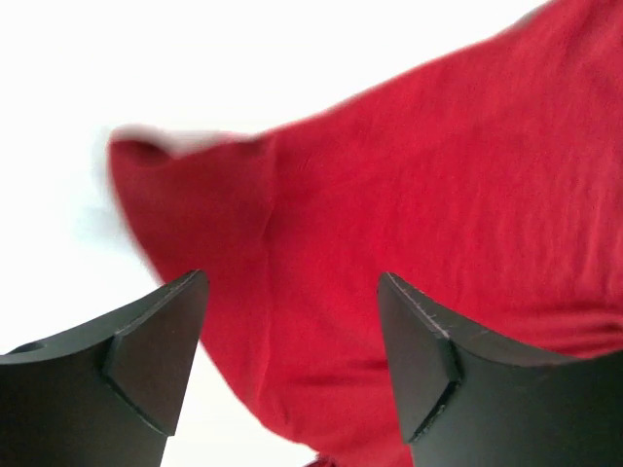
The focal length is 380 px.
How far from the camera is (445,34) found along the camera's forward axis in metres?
0.19

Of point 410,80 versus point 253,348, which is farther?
point 253,348

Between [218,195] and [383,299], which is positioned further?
[218,195]

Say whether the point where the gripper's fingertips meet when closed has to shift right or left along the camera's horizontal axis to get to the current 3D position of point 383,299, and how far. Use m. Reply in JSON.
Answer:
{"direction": "right", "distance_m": 0.035}

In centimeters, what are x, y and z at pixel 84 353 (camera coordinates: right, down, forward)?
(-4.1, 2.2, 7.1)

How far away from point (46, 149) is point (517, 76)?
0.24 meters

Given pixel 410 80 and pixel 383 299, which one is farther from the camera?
pixel 410 80

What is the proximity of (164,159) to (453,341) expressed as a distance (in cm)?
14.4

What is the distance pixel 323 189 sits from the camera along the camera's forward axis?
0.21m

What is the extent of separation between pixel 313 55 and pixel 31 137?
123mm

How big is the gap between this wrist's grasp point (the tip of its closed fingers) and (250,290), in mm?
85

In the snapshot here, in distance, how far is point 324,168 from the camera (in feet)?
0.65

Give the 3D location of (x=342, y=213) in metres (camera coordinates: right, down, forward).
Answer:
(0.022, -0.014, 0.222)

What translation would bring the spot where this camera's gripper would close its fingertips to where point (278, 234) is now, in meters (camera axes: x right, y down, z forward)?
(-0.009, -0.018, 0.068)

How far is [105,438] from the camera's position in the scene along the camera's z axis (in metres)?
0.08

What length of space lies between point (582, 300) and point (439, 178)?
25.3 centimetres

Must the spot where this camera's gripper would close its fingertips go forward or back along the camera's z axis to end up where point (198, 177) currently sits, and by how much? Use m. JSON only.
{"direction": "forward", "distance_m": 0.029}

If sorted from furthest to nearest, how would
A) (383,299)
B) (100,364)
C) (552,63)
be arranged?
(552,63)
(383,299)
(100,364)

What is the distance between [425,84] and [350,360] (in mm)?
204

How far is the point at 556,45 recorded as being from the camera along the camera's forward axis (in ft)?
0.68

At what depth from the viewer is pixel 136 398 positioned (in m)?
0.09

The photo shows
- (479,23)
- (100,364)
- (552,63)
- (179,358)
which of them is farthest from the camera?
(552,63)

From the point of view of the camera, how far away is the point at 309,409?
313 millimetres

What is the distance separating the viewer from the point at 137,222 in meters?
0.18

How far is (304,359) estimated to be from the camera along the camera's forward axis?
27.9cm

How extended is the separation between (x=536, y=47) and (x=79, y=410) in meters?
0.26

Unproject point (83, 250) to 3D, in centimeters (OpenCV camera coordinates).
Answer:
(-10.7, 0.6, 18.4)
